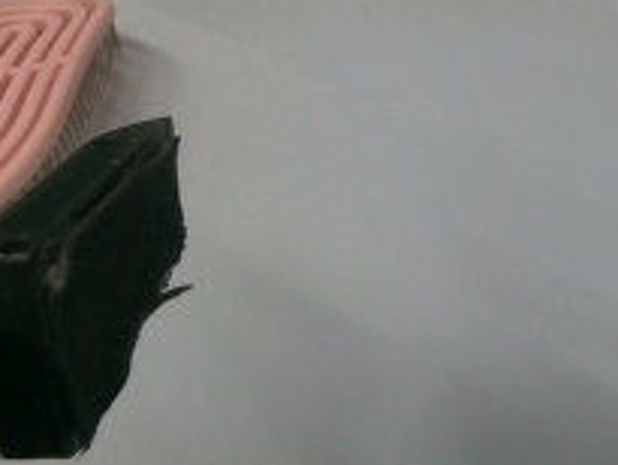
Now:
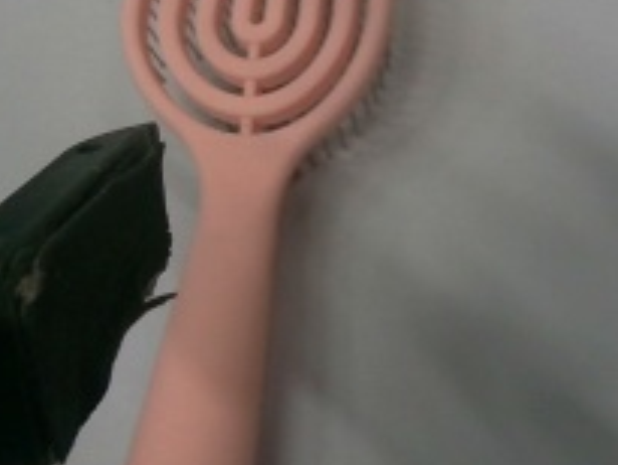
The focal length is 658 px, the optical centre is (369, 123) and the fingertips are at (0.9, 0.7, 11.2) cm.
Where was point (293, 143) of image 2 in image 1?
out of view
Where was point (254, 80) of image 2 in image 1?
out of view
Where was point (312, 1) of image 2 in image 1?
[7, 107]
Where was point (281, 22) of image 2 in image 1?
out of view
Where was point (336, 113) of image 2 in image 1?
[3, 185]
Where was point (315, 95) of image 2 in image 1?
out of view
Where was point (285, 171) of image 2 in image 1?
out of view
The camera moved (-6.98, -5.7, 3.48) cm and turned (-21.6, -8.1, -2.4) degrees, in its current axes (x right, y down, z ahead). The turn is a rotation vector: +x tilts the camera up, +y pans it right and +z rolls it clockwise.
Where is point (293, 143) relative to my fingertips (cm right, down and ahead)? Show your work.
In image 1: out of view, so can't triangulate
Estimated depth: about 16.1 cm
Right of the camera = (x - centre x) * depth / focal length = (293 - 369) * 16.1 / 658 = -1.9 cm
Down from the camera = (y - centre y) * depth / focal length = (143 - 123) * 16.1 / 658 = 0.5 cm
Offset = (right, down, depth) - fingertips = (-1.9, 0.5, 16.1) - (0.9, 0.7, 11.2) = (-2.8, -0.2, 4.9) cm
Between the fingers? no
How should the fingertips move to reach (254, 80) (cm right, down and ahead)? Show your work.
In image 1: out of view, so can't triangulate
Estimated depth: about 16.8 cm
Right of the camera = (x - centre x) * depth / focal length = (254 - 369) * 16.8 / 658 = -2.9 cm
Down from the camera = (y - centre y) * depth / focal length = (80 - 123) * 16.8 / 658 = -1.1 cm
Offset = (right, down, depth) - fingertips = (-2.9, -1.1, 16.8) - (0.9, 0.7, 11.2) = (-3.8, -1.8, 5.6) cm
Between the fingers? no
